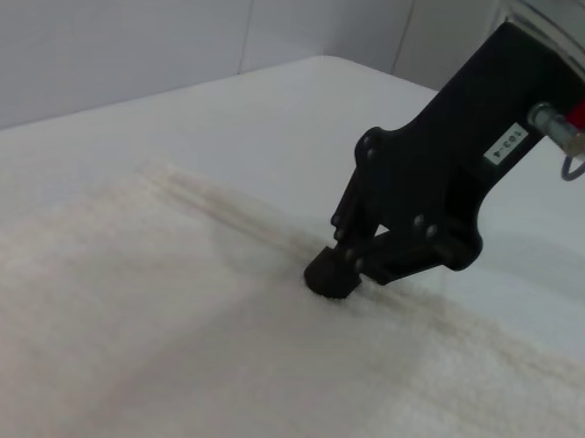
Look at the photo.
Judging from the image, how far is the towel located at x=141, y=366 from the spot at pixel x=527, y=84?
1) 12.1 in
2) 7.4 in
2
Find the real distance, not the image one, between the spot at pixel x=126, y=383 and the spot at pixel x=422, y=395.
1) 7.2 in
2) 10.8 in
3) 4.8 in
3
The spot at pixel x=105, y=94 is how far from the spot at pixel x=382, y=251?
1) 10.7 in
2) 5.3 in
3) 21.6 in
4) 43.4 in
1
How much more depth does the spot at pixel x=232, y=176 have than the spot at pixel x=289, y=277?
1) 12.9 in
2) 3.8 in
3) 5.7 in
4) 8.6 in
2
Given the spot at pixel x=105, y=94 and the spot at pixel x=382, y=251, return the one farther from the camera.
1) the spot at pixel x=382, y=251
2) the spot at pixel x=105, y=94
2
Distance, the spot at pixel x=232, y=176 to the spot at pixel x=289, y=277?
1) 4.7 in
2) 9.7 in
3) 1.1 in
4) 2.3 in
1
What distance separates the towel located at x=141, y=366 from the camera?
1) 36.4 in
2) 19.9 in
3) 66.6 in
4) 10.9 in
4
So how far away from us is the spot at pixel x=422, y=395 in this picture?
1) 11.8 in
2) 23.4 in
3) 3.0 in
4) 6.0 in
1
